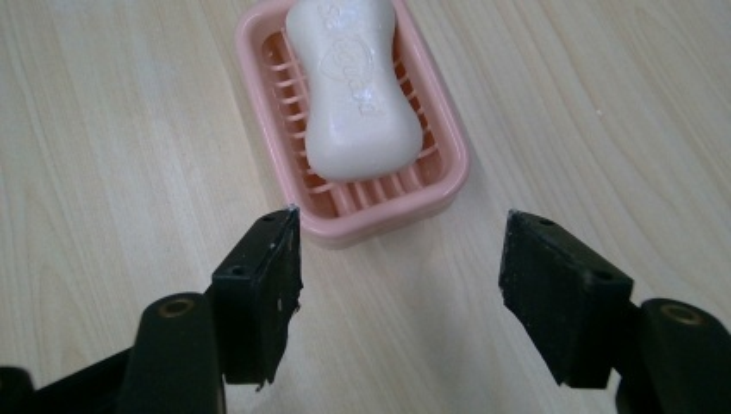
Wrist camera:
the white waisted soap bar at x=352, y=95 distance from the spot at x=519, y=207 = 10 cm
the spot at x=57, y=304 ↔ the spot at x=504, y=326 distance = 22 cm
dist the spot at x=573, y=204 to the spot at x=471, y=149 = 6 cm
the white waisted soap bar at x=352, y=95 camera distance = 15 cm
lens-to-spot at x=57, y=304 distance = 18 cm
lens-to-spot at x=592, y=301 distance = 7 cm
